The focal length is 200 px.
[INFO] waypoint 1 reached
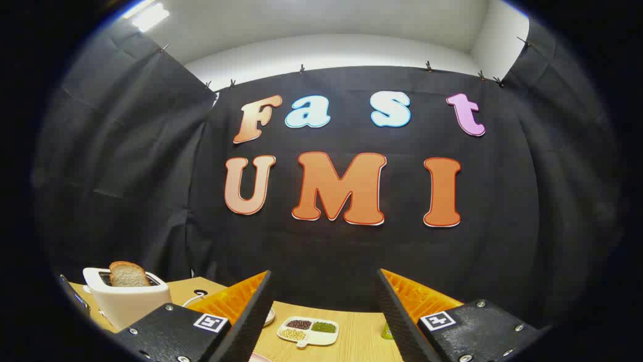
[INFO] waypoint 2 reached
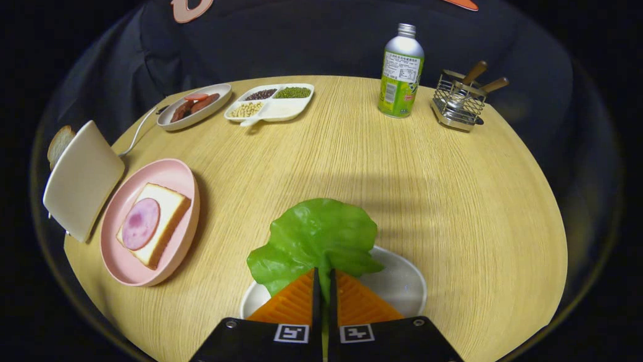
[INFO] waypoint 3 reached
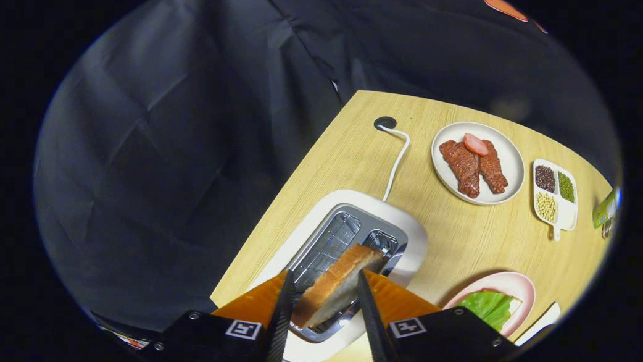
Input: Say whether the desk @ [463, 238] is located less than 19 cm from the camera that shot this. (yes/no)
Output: no
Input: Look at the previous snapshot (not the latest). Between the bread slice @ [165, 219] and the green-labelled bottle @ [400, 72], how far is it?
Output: around 38.8 cm
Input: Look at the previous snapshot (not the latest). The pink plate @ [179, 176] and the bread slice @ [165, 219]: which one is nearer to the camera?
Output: the bread slice
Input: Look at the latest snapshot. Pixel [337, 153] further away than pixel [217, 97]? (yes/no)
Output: no
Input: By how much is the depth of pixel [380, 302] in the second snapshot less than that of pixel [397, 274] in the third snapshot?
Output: 5.3 cm
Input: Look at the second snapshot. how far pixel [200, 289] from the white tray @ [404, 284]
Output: around 20.3 cm
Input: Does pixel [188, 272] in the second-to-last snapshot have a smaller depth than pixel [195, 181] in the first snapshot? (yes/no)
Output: yes
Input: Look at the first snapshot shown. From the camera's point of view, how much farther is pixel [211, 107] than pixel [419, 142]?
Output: around 50.4 cm
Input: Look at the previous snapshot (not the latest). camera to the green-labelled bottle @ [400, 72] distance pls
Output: around 24.7 cm
